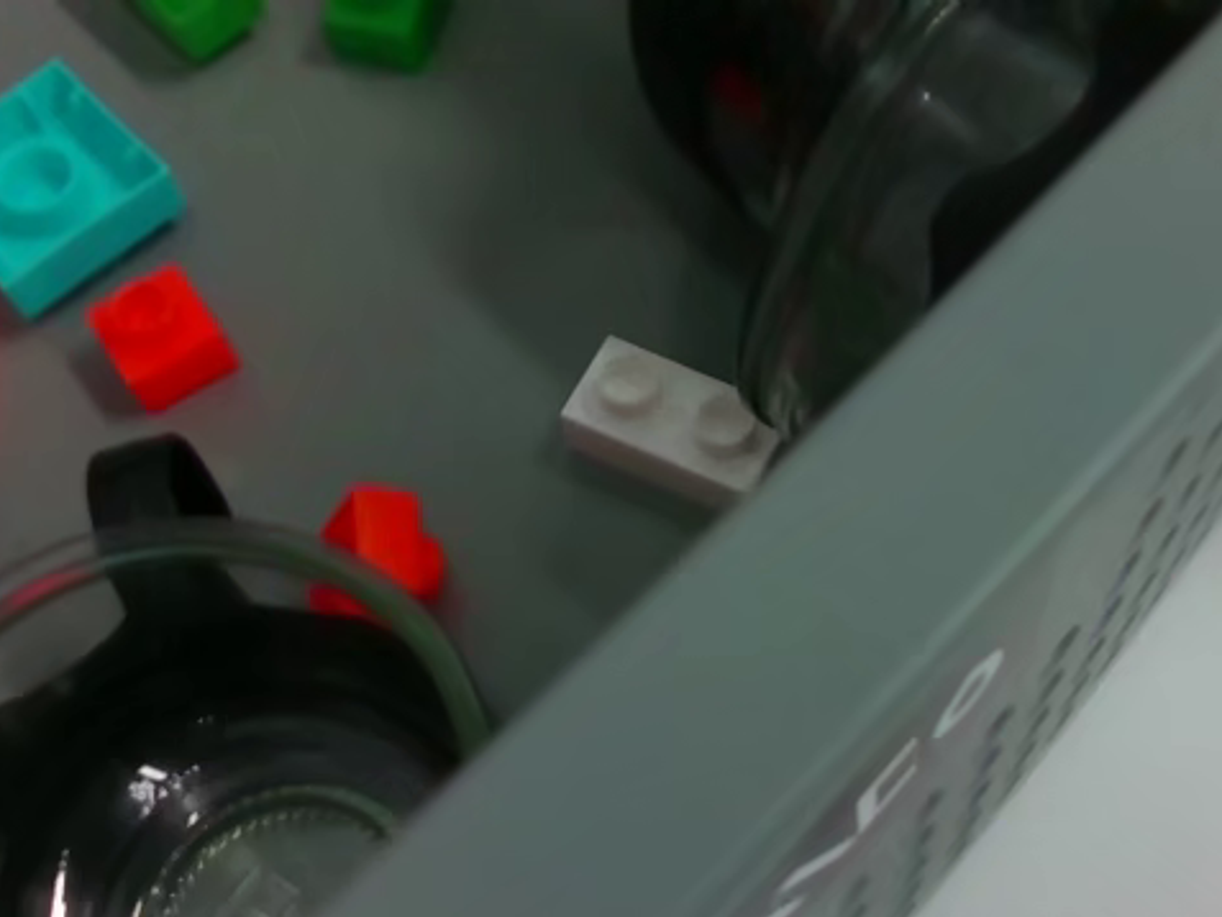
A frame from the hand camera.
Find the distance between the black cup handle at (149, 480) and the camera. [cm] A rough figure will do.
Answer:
20 cm
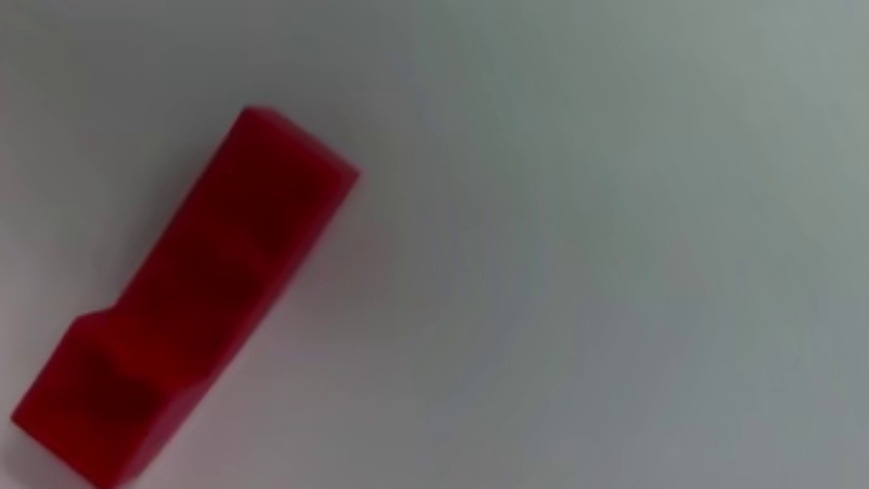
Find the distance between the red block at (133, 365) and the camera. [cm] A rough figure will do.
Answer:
19 cm
